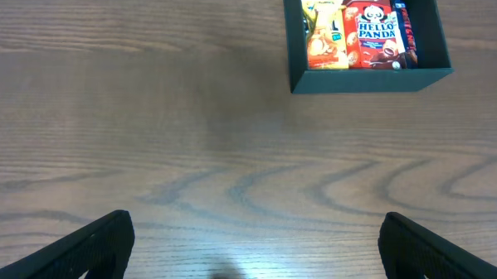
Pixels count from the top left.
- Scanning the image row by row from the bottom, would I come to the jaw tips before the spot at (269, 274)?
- No.
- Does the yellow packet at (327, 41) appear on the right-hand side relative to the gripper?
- yes
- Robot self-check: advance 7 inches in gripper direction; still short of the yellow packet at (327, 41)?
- yes
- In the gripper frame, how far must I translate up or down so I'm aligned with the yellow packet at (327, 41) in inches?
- That's 0.7 inches up, gripper frame.
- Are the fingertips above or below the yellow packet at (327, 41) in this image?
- The fingertips appear below the yellow packet at (327, 41) in the image.
